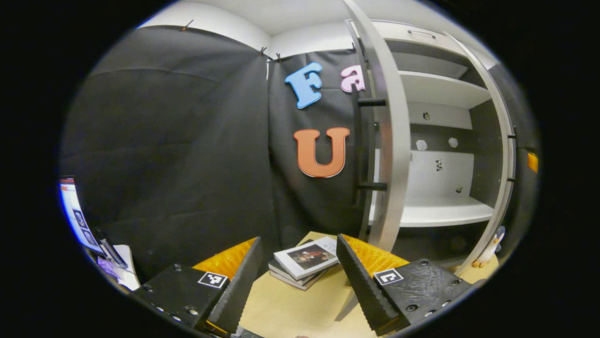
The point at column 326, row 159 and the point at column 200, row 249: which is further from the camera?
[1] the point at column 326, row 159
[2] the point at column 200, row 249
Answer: [1]
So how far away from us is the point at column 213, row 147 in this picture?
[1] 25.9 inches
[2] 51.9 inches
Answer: [1]
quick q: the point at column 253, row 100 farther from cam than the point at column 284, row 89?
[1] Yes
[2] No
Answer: [2]
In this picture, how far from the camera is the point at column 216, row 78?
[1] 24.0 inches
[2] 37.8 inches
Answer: [1]
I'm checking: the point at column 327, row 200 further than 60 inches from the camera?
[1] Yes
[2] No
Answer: [2]
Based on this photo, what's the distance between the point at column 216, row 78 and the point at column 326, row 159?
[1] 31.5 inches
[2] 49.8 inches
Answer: [1]
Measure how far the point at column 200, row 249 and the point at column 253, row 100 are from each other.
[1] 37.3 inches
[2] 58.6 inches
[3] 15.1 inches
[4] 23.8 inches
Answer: [1]
